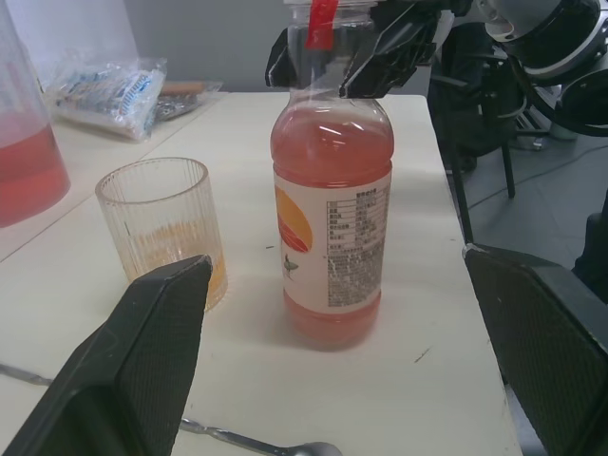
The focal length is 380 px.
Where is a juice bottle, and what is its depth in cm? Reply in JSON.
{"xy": [332, 142], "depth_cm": 17.3}
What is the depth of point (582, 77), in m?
0.283
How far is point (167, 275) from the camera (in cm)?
7.7
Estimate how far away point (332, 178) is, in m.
0.179
